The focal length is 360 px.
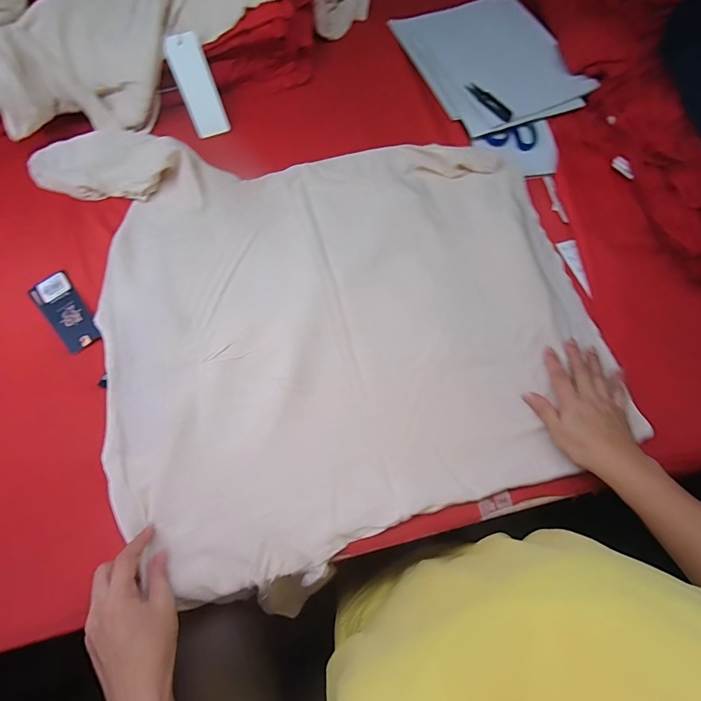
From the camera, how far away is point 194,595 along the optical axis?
37.6 cm

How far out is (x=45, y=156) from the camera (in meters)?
0.524

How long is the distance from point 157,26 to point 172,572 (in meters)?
0.683

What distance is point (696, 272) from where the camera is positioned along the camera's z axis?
0.489 metres

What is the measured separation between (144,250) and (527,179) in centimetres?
55.3

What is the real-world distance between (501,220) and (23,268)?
0.652 m

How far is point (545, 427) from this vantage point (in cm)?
43.1

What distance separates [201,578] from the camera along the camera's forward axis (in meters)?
0.380

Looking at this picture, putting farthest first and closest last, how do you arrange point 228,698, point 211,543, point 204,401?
point 228,698 > point 204,401 > point 211,543

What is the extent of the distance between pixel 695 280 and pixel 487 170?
0.318 m

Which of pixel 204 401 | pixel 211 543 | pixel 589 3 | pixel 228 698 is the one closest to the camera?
pixel 211 543

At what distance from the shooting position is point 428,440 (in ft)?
1.438

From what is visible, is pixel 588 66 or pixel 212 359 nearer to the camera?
pixel 212 359

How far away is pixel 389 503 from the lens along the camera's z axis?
0.403 meters

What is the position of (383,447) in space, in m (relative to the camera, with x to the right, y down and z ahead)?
(0.039, 0.115, 0.431)

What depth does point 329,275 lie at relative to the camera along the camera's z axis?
48.8cm

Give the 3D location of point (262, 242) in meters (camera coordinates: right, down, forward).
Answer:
(-0.123, -0.150, 0.508)

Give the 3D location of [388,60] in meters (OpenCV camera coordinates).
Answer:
(0.066, -0.499, 0.626)

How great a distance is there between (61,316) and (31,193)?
0.210m

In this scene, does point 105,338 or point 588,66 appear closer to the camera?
point 105,338

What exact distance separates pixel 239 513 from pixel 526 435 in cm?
34.4

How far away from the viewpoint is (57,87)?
503 millimetres

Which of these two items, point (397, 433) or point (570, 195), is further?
point (570, 195)
